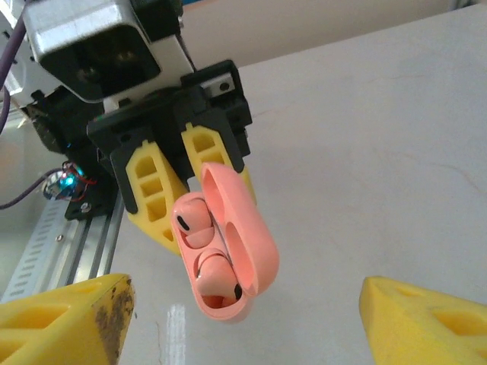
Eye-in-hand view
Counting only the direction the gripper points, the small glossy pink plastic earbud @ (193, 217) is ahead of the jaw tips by 39 millimetres.
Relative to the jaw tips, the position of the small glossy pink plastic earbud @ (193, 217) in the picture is higher.
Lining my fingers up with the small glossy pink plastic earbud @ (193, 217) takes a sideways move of 22 millimetres to the left.
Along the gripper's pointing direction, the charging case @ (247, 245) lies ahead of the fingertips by 13 millimetres.
